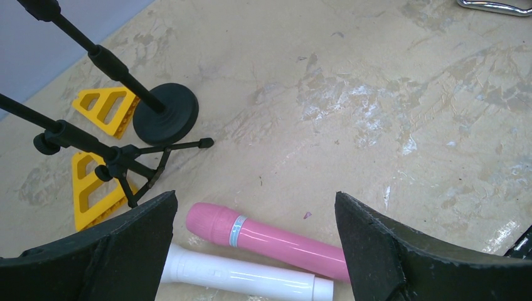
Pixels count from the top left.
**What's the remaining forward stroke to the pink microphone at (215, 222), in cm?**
6.6 centimeters in the pointing direction.

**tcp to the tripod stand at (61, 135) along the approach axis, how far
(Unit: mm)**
95 millimeters forward.

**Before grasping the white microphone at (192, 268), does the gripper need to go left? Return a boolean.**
True

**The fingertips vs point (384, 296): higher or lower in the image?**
In the image, the fingertips appear higher than point (384, 296).

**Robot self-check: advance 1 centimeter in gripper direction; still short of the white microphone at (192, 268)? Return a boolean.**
True

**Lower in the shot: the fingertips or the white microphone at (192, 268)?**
The white microphone at (192, 268) is lower in the shot.

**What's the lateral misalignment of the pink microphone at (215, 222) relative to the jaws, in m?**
It comes to 0.054 meters left.

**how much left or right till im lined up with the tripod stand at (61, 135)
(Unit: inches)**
Close to 7.2 inches left.

